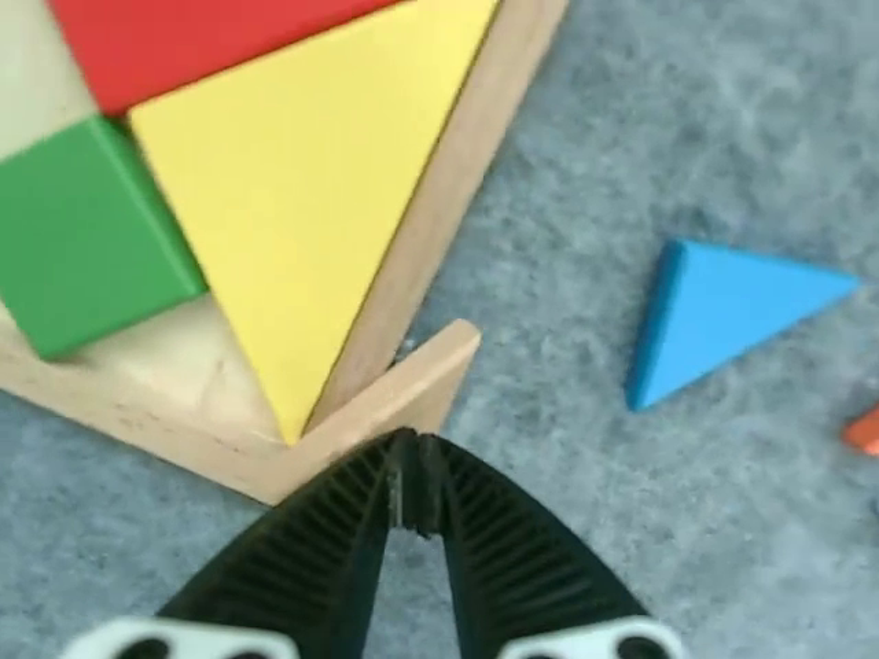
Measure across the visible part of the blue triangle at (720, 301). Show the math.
True span ≈ 2.4 cm
Edge pixels: (685, 239), (747, 349)
Span in pixels = sqrt((747 - 685)^2 + (349 - 239)^2) = 126 px
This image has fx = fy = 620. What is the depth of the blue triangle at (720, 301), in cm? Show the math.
Distance from the camera = focal length * true span / span in pixels = 620 * 2.4 / 126 = 11.8 cm
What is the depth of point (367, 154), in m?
0.11
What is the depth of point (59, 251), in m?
0.11
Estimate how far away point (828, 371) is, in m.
0.12
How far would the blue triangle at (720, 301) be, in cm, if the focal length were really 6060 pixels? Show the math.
Distance from the camera = focal length * true span / span in pixels = 6060 * 2.4 / 126 = 115.4 cm
